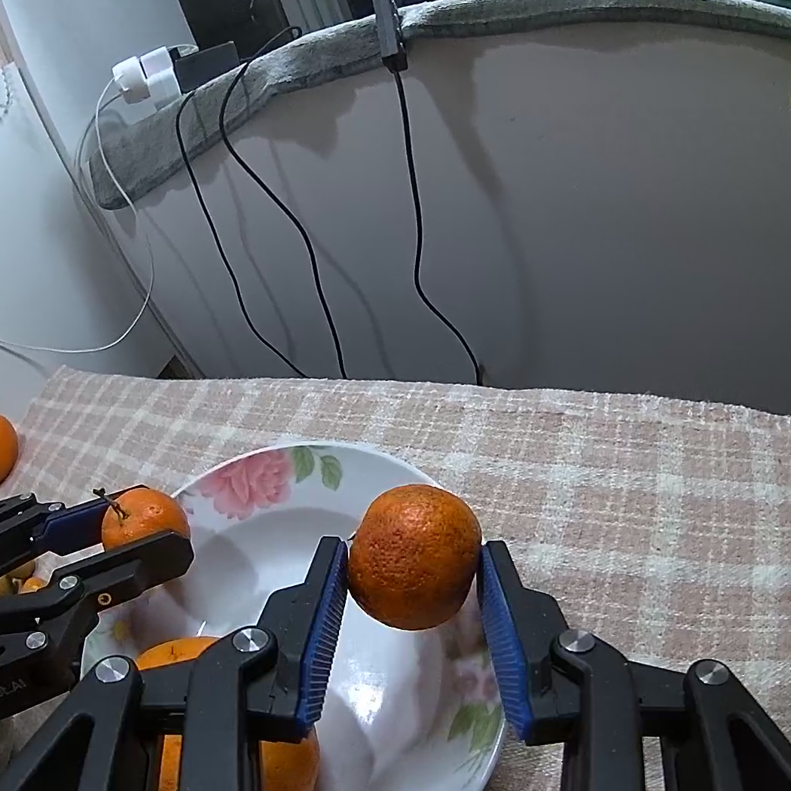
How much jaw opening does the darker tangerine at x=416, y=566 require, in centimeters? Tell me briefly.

The darker tangerine at x=416, y=566 has a width of 3.2 cm.

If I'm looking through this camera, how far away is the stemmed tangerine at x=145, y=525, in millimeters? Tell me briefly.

The stemmed tangerine at x=145, y=525 lies at roughly 148 mm from the camera.

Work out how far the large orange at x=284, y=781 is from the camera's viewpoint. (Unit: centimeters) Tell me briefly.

The distance between the lens and the large orange at x=284, y=781 is 9.5 cm.

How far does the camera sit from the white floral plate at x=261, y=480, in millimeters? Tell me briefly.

The depth of the white floral plate at x=261, y=480 is 196 mm.

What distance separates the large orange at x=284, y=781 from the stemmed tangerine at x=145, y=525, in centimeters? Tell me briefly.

Going straight from the large orange at x=284, y=781 to the stemmed tangerine at x=145, y=525 covers 10.2 cm.

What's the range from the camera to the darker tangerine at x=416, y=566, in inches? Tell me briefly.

In camera coordinates, the darker tangerine at x=416, y=566 has a depth of 4.1 in.

